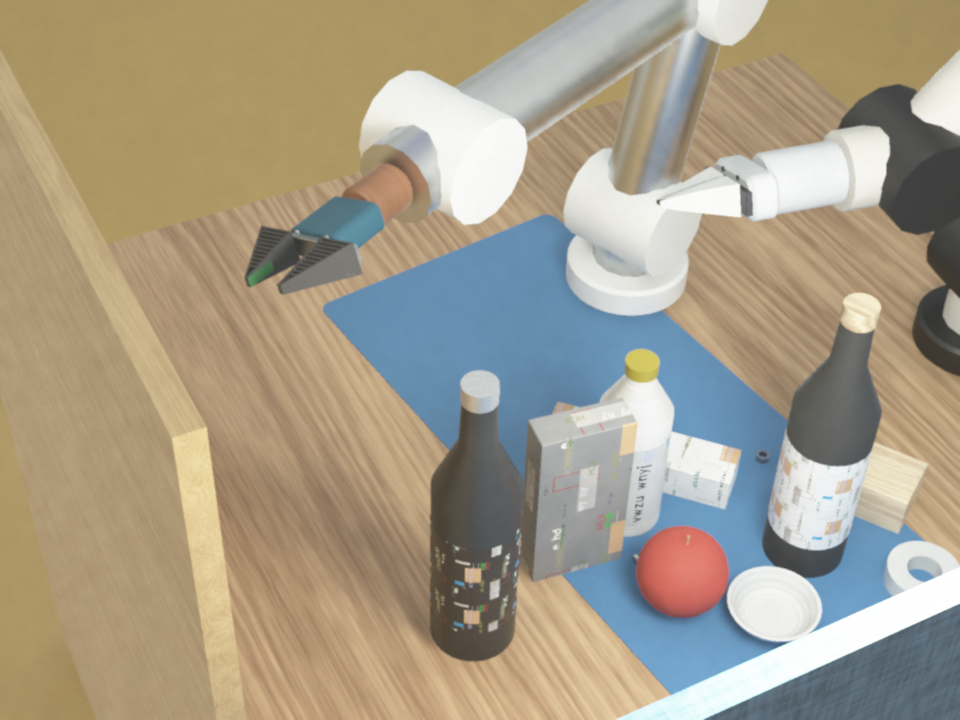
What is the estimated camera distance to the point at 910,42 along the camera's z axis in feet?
11.15

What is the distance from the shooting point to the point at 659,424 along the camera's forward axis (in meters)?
1.40

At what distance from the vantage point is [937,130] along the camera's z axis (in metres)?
1.40

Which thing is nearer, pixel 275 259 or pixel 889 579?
pixel 275 259

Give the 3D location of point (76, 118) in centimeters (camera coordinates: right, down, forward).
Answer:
(-79.8, -47.7, 312.1)

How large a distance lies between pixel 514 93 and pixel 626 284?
36.0 centimetres

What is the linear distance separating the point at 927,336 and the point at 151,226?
163.0cm

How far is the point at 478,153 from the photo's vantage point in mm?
1360

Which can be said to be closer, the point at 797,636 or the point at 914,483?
the point at 797,636

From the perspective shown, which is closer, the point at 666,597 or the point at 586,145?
the point at 666,597

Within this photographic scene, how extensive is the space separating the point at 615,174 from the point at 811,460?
0.44 m

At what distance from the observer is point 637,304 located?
1708 mm

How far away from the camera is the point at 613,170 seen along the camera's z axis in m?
1.66

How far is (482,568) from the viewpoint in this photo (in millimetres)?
1298

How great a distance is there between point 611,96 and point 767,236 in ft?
4.74

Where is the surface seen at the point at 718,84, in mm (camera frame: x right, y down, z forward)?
(312, -361, 2066)

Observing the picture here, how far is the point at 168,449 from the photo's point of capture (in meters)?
0.89
